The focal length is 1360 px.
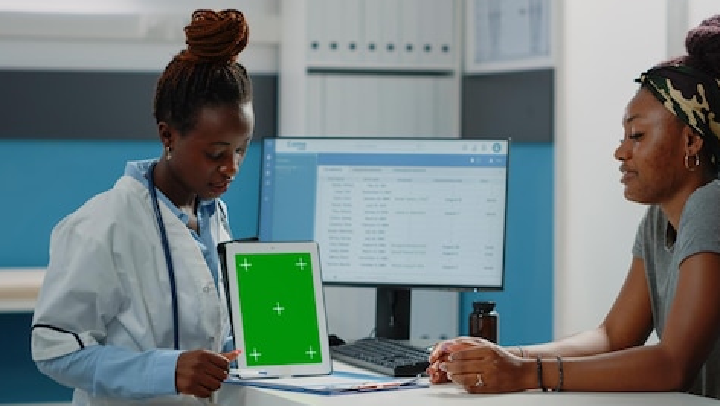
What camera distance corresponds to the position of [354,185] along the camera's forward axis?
8.87ft

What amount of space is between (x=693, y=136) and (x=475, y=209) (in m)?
0.64

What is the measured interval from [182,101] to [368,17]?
212 cm

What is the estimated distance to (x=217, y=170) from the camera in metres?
2.14

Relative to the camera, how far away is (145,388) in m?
1.92

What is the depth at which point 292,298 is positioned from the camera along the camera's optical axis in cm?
212

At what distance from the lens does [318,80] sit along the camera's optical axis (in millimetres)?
4179

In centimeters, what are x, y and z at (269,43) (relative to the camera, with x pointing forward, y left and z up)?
(436, 29, 51)

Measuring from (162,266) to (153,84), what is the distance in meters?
2.32

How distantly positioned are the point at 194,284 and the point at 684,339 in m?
0.73

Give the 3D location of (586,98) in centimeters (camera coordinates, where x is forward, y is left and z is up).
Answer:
(378, -63, 29)

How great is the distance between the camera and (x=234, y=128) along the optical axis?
2143 mm

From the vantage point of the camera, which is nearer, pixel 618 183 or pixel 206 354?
pixel 206 354

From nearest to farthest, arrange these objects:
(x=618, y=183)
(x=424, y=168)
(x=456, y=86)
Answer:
(x=424, y=168) < (x=618, y=183) < (x=456, y=86)

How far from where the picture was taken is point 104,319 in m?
2.03

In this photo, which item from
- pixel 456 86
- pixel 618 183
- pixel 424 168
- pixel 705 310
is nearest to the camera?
pixel 705 310

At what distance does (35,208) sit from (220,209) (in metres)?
2.06

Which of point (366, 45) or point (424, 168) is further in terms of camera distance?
point (366, 45)

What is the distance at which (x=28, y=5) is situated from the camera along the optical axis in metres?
4.23

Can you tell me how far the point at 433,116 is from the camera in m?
4.27

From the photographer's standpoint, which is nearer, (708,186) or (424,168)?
(708,186)

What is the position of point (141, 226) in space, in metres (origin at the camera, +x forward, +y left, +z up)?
(2.07, 0.33, -0.04)

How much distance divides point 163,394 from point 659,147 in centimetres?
83
